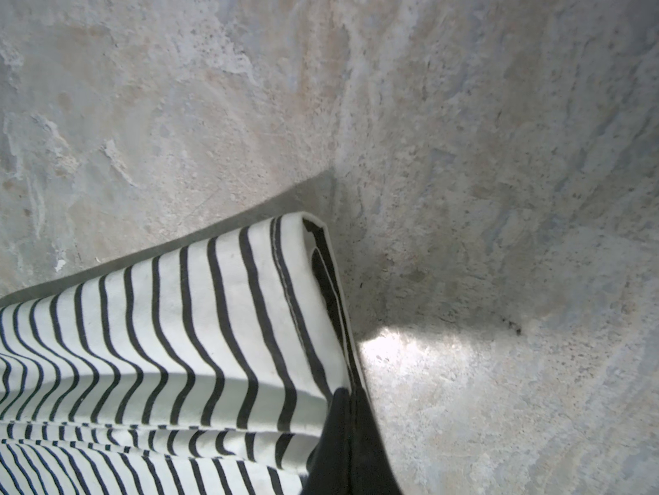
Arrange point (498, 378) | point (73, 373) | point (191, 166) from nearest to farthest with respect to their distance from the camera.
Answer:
point (498, 378), point (191, 166), point (73, 373)

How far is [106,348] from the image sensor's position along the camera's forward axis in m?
0.161

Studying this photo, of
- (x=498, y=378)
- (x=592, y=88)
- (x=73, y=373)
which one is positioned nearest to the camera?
(x=592, y=88)

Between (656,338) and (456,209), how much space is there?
0.078 meters

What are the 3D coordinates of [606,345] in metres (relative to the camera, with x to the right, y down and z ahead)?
(0.098, 0.032, 0.092)

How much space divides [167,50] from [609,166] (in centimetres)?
16.7

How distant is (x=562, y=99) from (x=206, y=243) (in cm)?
14.2

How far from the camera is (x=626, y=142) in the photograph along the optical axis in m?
0.078

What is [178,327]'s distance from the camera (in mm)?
139

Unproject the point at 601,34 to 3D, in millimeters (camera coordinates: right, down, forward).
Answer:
(78, -58, 74)

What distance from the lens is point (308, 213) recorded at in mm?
115

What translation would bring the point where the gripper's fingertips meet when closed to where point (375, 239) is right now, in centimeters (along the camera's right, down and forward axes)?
(1.3, -5.2, 1.5)

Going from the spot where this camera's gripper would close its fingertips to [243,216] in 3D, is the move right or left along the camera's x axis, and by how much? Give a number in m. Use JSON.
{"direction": "left", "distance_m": 0.043}

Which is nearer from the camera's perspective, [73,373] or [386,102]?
[386,102]

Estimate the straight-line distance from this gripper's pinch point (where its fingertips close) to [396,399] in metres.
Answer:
0.041

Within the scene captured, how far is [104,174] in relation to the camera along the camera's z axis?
0.479 feet

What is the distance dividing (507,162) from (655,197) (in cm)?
4.4

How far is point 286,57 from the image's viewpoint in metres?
0.104

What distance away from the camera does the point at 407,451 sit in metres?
0.129

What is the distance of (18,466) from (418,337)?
31.6 cm

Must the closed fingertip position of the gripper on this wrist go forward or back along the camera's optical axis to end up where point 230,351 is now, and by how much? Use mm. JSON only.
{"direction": "forward", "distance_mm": 38}

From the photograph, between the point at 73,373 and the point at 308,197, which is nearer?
the point at 308,197

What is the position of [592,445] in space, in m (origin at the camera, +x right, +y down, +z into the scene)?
(0.102, 0.072, 0.102)

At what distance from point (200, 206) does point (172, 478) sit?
151 millimetres

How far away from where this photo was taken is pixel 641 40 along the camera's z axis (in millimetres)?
72

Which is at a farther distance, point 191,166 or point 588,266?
point 191,166

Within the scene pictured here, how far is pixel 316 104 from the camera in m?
0.105
